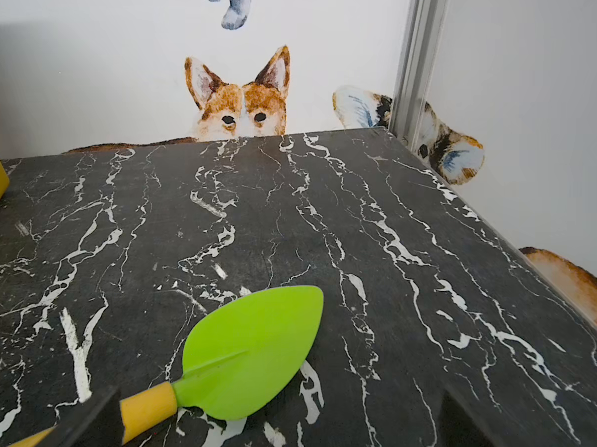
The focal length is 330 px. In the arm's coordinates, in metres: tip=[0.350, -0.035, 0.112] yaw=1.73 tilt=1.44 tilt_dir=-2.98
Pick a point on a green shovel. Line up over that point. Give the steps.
Green shovel: pixel (248, 344)
Where the gripper would land: below the picture
Error right in the picture ≈ -0.025 m
Error up in the picture ≈ 0.086 m
Picture right, in the arm's axes = (cos(yaw), sin(yaw)) = (cos(1.73), sin(1.73)) = (-0.159, 0.987)
Picture up, in the arm's axes = (-sin(yaw), cos(yaw)) = (-0.987, -0.159)
Move = error right × picture right + error up × picture up = -0.025 × (-0.159, 0.987) + 0.086 × (-0.987, -0.159) = (-0.081, -0.038) m
New position = tip + move = (0.350, -0.035) + (-0.081, -0.038) = (0.269, -0.073) m
Distance to move = √((-0.081)² + (-0.038)²) = 0.089 m
Lined up before moving (within 0.02 m)? 0.089 ≥ 0.02, so no
